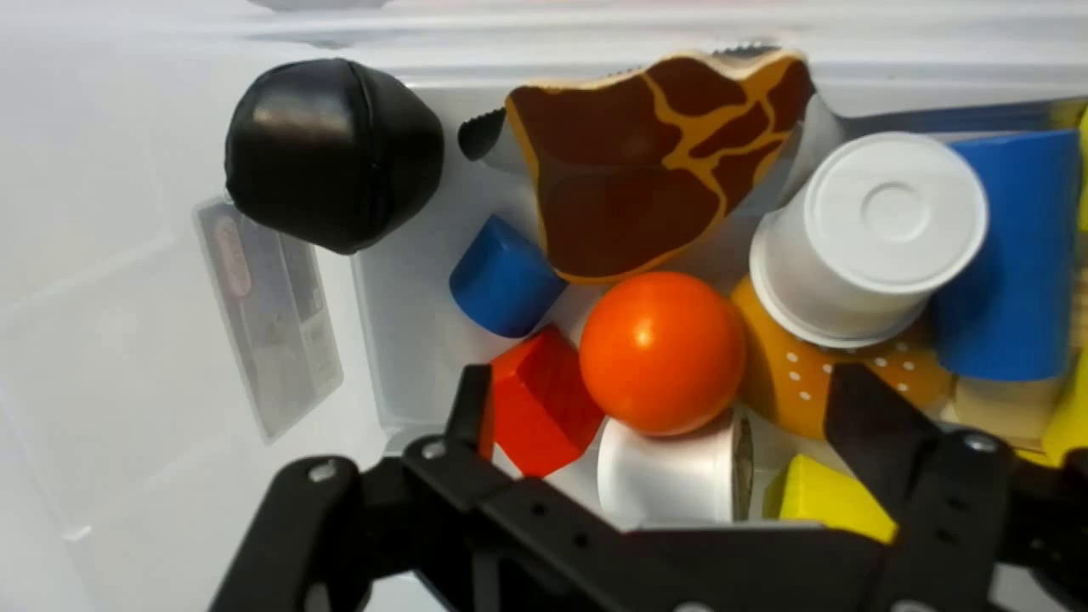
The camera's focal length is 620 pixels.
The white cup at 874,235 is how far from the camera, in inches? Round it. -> 5 in
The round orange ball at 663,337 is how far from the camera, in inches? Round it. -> 7 in
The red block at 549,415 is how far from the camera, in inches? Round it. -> 8 in
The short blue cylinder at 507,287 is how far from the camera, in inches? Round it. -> 8 in
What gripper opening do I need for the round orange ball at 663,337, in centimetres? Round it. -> 5 cm
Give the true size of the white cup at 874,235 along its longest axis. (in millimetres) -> 59 mm
